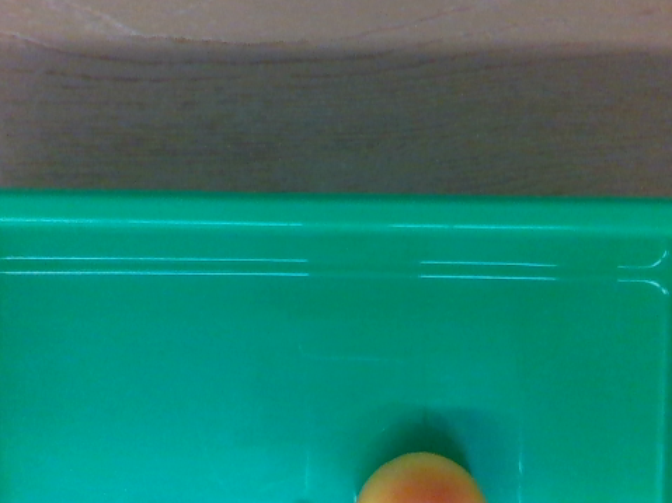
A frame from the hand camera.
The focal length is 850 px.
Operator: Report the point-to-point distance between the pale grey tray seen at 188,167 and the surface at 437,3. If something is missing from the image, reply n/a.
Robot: n/a
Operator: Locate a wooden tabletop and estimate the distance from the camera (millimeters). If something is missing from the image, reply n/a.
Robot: 337,49, 407 mm
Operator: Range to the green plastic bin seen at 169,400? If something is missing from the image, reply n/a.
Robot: 411 mm
